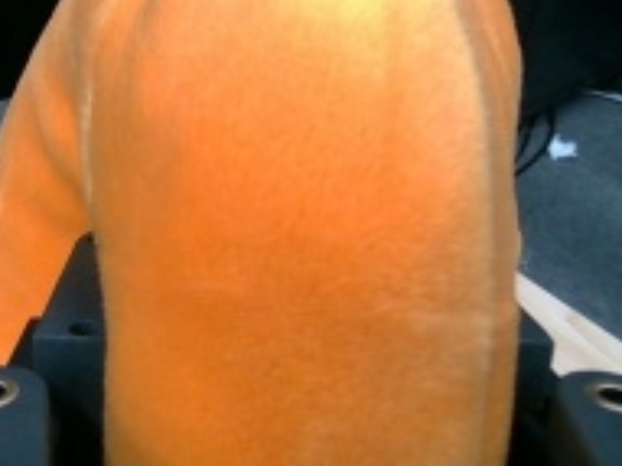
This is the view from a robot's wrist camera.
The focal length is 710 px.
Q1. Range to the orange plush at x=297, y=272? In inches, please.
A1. 2.6 in

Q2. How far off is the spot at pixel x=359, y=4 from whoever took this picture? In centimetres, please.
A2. 6.5 cm

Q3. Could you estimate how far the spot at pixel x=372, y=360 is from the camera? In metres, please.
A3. 0.066 m

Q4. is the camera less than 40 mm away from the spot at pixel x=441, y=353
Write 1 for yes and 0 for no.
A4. 0

